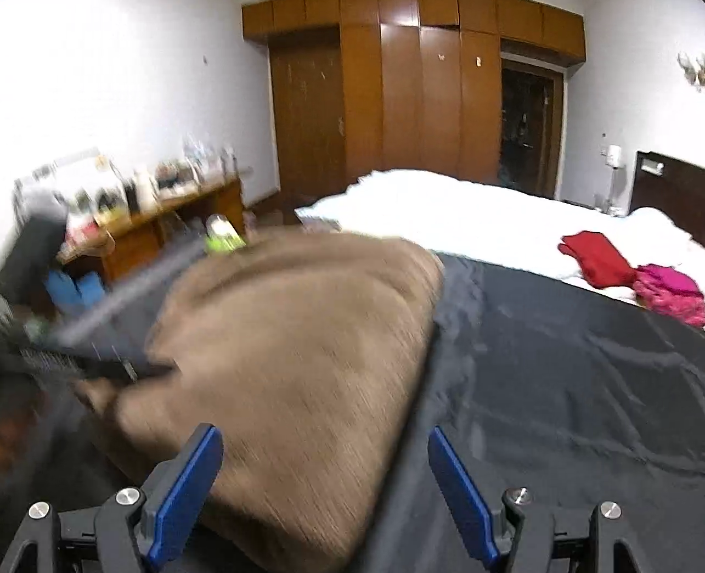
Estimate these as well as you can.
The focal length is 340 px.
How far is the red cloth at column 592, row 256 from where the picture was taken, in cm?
98.3 cm
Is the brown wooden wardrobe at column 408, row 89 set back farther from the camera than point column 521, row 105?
no
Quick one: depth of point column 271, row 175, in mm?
3984 mm
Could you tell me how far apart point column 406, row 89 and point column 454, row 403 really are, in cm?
338.2 cm
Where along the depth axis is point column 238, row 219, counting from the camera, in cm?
246.8 cm
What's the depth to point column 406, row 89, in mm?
2899 mm
